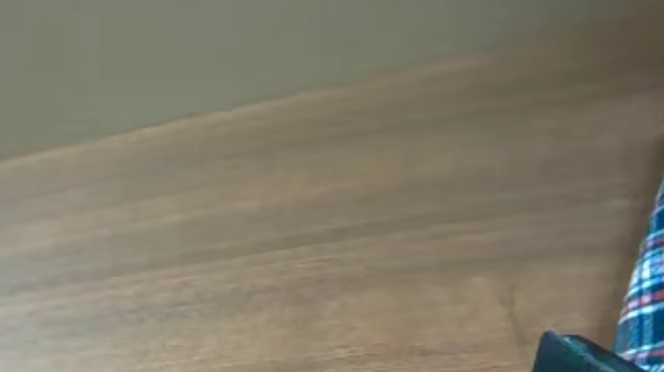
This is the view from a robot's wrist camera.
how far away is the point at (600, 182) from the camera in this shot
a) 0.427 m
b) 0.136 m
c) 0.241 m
a)
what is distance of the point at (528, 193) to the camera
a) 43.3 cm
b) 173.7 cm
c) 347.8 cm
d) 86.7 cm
a)
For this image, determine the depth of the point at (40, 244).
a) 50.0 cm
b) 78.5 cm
a)
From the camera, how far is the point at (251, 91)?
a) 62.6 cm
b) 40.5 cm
a)
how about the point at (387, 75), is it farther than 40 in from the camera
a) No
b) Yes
a)
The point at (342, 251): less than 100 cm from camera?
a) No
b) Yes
b)
